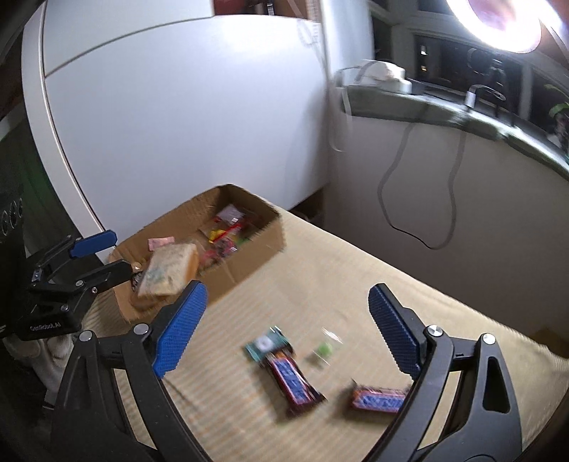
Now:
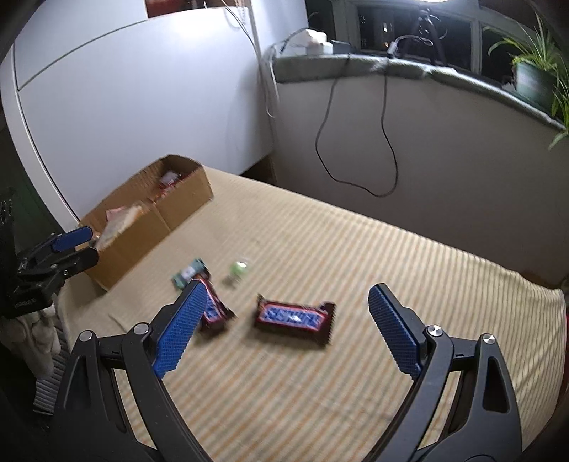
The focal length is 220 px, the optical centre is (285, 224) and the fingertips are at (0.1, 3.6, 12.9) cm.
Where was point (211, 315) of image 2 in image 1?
[298, 396]
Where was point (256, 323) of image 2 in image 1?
[349, 408]
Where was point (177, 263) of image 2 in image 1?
[248, 328]
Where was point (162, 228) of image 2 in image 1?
[226, 280]
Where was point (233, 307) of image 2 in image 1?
[320, 388]
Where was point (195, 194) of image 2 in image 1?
[268, 246]
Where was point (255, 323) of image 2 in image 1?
[348, 407]
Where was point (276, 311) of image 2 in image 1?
[370, 398]
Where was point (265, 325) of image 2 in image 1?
[358, 409]
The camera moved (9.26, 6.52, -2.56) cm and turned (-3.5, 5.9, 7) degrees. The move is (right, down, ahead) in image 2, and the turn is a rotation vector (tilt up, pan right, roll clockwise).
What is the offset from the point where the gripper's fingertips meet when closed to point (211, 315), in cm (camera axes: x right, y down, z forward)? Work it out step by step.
Same point in image 1: (298, 396)
Lens distortion: too large to triangulate
Depth by eye ≈ 19.9 cm
Right of the camera ≈ -7.5 cm
Down from the camera ≈ 9.2 cm
Offset = (right, down, depth) − fingertips = (-7.5, 9.2, 19.9) − (0.1, 3.6, 12.9) = (-7.6, 5.6, 7.0) cm
If I closed now, would that point be between the fingertips? no
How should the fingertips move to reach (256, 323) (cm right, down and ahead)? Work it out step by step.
Same point in image 1: (349, 408)
Lens distortion: too large to triangulate
Depth by eye ≈ 19.1 cm
Right of the camera ≈ -2.8 cm
Down from the camera ≈ 9.4 cm
Offset = (right, down, depth) − fingertips = (-2.8, 9.4, 19.1) − (0.1, 3.6, 12.9) = (-2.9, 5.8, 6.2) cm
If I closed now, would that point be between the fingertips? no
